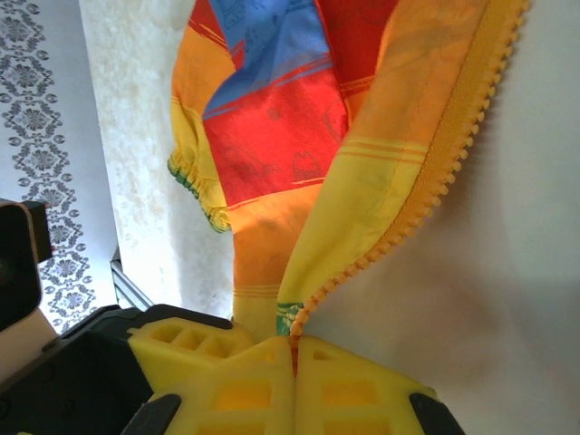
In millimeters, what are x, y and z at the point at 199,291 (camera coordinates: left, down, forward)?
(88, 68, 349)

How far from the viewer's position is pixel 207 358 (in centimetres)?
12.6

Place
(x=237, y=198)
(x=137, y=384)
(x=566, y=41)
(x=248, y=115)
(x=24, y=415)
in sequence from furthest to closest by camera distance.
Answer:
(x=237, y=198) → (x=248, y=115) → (x=137, y=384) → (x=24, y=415) → (x=566, y=41)

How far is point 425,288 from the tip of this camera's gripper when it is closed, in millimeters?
63

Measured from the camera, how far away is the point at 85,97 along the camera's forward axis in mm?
557

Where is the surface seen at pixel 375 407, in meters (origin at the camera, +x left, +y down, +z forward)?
(-0.015, 0.033, 0.063)

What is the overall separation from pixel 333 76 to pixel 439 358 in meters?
0.11

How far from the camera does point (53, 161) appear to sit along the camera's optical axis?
546 mm

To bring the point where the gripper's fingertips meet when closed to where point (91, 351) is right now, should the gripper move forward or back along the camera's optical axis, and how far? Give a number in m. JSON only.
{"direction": "forward", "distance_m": 0.046}

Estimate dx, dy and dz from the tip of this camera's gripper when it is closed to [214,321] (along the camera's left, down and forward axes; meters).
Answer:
(0.032, 0.006, 0.053)

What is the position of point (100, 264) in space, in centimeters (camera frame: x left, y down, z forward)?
(33.3, 7.5, 62.0)

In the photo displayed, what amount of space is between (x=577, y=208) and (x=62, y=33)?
657 mm

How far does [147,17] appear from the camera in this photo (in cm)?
31.7

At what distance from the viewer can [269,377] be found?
7.0 centimetres

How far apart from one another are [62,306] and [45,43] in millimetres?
412

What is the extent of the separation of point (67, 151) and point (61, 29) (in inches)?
7.00

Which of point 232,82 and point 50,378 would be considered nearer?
point 50,378

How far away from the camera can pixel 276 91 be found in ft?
0.51

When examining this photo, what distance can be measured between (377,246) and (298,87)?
0.262 feet

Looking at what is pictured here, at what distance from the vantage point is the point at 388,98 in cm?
10.1

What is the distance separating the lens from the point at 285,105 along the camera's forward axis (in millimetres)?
156

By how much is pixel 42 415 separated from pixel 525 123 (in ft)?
0.58

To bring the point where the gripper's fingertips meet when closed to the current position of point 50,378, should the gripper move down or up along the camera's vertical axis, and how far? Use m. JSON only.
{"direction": "down", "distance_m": 0.020}

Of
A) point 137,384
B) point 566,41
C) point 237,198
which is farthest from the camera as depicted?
point 237,198

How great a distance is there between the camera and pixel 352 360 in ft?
0.25

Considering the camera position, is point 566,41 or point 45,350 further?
point 45,350

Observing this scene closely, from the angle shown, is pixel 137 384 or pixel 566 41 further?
pixel 137 384
